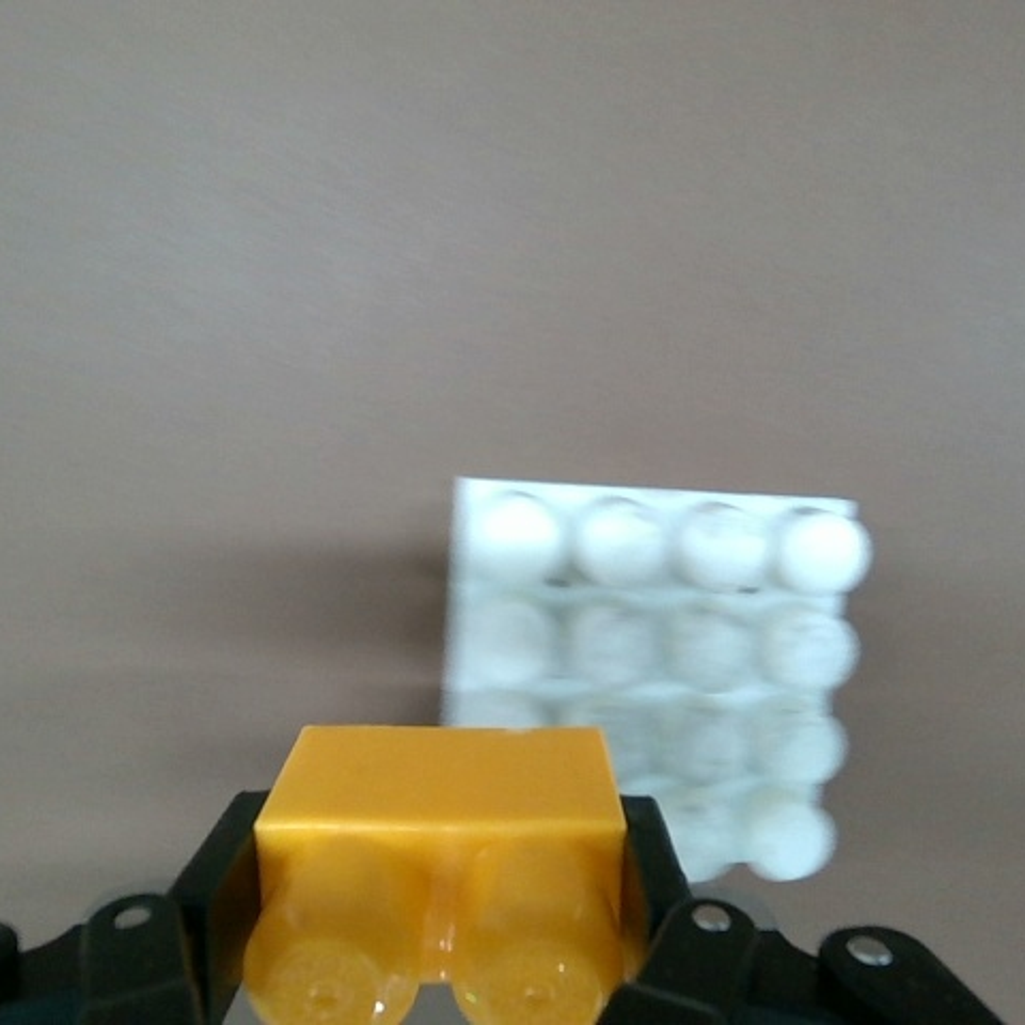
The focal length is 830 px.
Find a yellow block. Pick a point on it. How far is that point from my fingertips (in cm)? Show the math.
Where the fingertips would meet: pixel (445, 834), depth ≈ 16.4 cm
Yellow block: pixel (432, 855), depth ≈ 13.8 cm
Ahead = object depth - fingertip depth = 13.8 - 16.4 = -2.6 cm
Right of the fingertips ≈ -0.1 cm
Down from the fingertips ≈ -0.6 cm
Total distance = √(ahead² + right² + down²) = √((-2.6)² + (-0.1)² + (-0.6)²) = 2.7 cm
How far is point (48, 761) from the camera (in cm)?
25.6
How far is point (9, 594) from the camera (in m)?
0.25
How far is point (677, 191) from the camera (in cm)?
25.5
